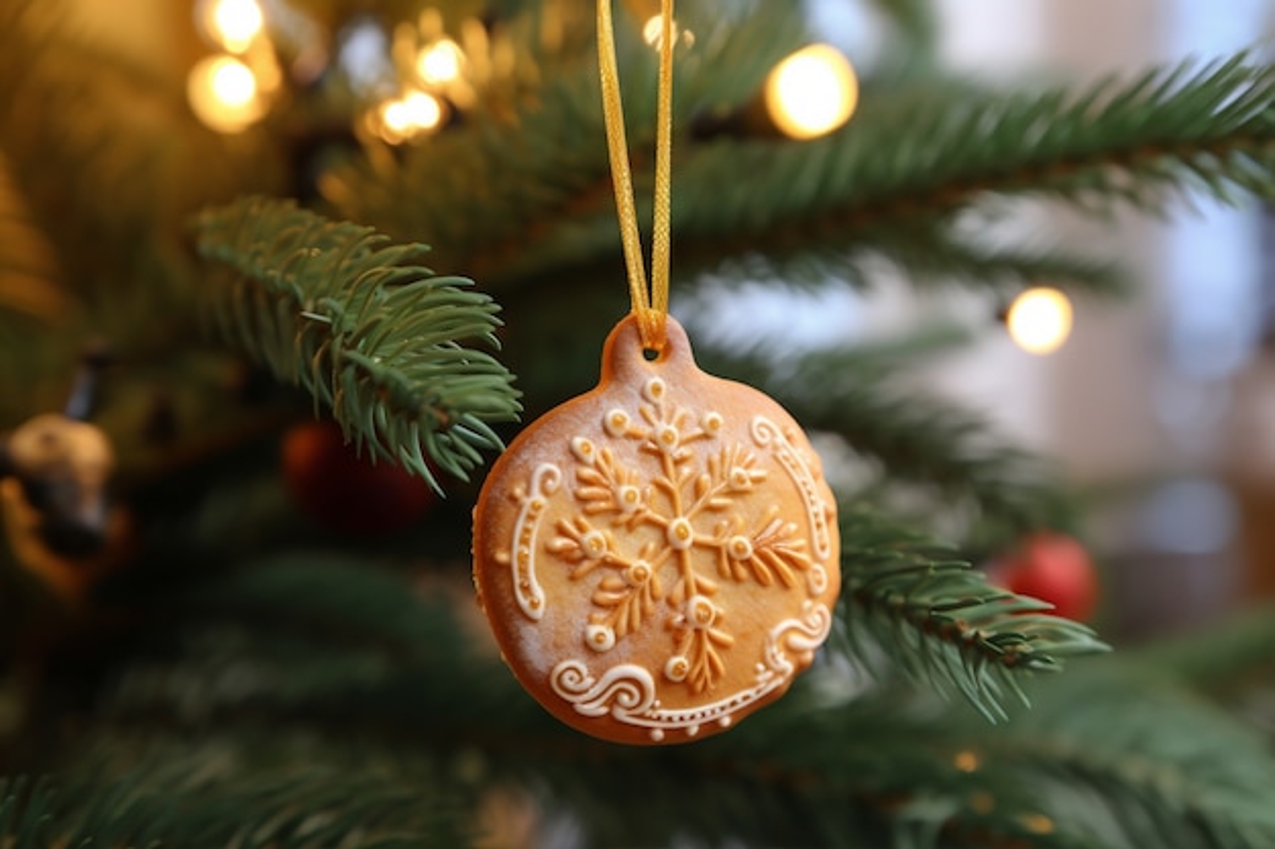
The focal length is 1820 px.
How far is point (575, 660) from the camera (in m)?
0.361
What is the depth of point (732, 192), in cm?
45.8
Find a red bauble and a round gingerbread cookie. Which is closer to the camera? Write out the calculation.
Red bauble: at (349, 483), depth ~ 45.2 cm
Round gingerbread cookie: at (658, 548), depth ~ 36.7 cm
Depths: 36.7 < 45.2
Closer: round gingerbread cookie
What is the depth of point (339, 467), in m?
0.452
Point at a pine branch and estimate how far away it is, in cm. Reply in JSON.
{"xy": [909, 434], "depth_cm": 51.0}
